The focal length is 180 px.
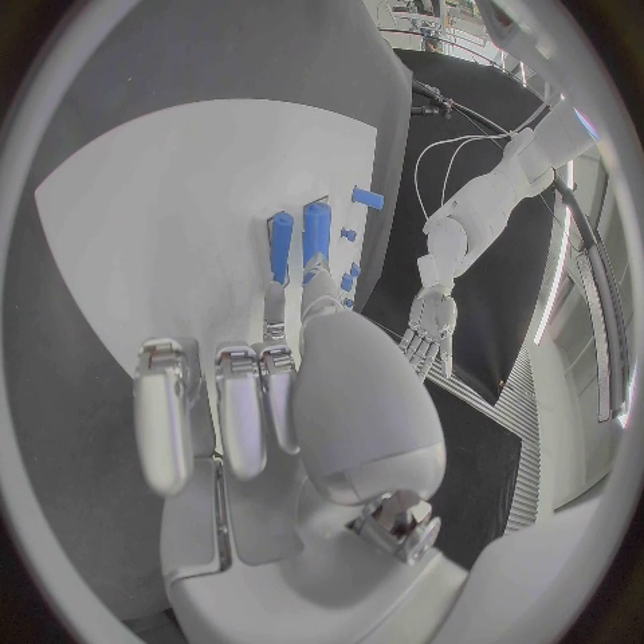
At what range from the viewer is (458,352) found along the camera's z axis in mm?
923

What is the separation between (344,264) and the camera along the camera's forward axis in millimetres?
294

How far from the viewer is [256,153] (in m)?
0.098

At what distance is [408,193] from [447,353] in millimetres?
654

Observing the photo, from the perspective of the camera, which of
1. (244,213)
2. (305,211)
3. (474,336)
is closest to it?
(244,213)

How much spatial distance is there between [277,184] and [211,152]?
0.057 metres

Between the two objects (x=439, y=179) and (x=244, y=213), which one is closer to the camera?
(x=244, y=213)

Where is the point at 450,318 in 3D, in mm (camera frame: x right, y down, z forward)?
(239, -4, 273)

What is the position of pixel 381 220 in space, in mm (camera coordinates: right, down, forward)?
(190, -236, 478)

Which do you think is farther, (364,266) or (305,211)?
(364,266)

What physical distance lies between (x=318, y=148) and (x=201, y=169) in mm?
118

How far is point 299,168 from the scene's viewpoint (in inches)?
5.31

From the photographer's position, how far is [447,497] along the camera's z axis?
1.959 feet

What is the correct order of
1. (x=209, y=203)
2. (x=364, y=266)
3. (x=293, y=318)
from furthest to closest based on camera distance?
1. (x=364, y=266)
2. (x=293, y=318)
3. (x=209, y=203)

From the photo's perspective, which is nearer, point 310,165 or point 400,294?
point 310,165

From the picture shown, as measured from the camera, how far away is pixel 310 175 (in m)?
0.150

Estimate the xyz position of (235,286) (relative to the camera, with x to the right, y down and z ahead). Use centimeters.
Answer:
(-5.8, -2.0, 12.2)

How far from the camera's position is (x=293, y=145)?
11.9 cm

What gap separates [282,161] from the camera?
0.117 meters

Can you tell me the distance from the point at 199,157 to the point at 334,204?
16.3 centimetres

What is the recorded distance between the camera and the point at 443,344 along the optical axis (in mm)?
273

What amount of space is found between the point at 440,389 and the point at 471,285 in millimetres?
541

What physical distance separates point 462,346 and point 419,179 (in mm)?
810
